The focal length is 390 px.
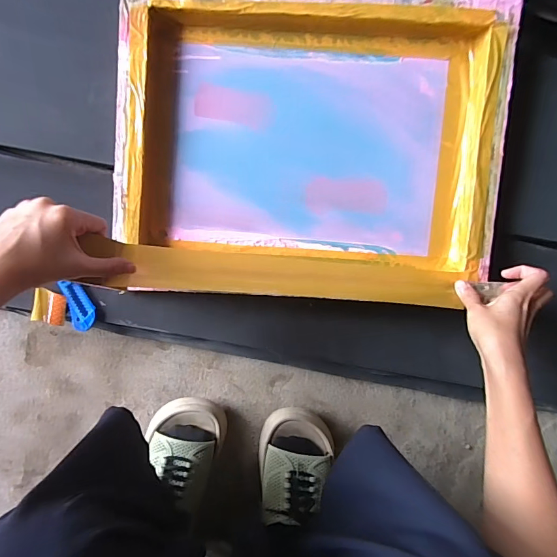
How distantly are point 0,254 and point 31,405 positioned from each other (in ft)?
1.108

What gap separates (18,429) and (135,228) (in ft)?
1.119

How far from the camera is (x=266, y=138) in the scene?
49.8 cm

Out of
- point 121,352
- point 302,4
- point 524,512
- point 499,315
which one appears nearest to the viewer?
point 524,512

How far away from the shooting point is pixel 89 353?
526 mm

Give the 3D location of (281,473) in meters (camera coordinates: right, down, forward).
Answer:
(0.003, 0.255, 0.490)

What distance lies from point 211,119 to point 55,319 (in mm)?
330

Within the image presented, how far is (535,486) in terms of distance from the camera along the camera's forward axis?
32.6cm

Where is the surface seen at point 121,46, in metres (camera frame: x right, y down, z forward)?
(-0.187, -0.273, 0.461)

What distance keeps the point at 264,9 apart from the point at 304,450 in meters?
0.555

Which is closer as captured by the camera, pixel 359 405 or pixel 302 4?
pixel 302 4

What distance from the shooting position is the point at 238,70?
1.627ft

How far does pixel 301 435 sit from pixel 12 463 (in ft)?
1.367

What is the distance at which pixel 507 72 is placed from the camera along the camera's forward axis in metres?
0.486

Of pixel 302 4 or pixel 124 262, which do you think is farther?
pixel 302 4

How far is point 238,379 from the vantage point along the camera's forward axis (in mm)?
545

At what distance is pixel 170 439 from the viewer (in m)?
0.488

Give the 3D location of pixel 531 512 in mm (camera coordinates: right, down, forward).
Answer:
(202, 188, 312)

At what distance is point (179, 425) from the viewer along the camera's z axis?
1.662 ft

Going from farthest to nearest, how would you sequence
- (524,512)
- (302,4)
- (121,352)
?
1. (121,352)
2. (302,4)
3. (524,512)

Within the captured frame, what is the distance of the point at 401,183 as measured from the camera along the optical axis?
502 mm

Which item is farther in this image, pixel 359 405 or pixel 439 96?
pixel 359 405

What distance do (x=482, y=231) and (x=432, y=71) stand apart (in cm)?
20.9
